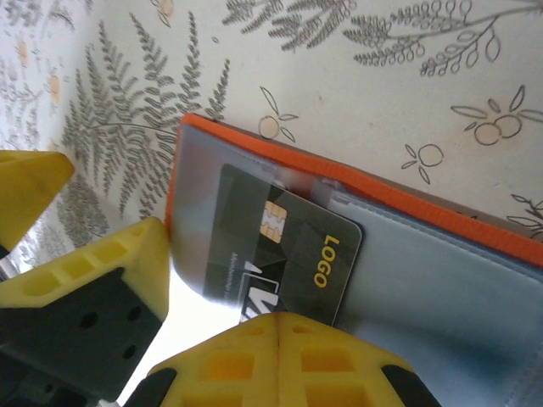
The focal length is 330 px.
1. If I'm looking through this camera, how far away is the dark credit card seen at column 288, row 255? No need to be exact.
About 11 centimeters
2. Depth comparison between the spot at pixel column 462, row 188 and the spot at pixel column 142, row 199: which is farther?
The spot at pixel column 142, row 199
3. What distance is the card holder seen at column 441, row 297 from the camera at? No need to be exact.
About 8 centimeters
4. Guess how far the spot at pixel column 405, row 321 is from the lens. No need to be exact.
About 9 centimeters
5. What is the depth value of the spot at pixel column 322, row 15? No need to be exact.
About 9 centimeters
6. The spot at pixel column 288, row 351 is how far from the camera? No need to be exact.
About 7 centimeters
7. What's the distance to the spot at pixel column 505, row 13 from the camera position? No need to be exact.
About 7 centimeters
